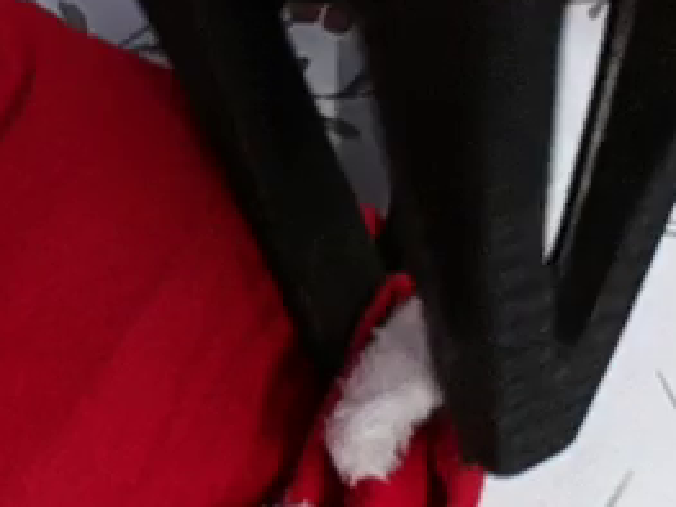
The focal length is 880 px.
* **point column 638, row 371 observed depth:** 13.8 cm
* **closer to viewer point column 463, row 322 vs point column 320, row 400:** Point column 463, row 322
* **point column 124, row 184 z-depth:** 11.0 cm
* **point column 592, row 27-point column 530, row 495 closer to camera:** Point column 530, row 495
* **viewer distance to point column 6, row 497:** 9.2 cm
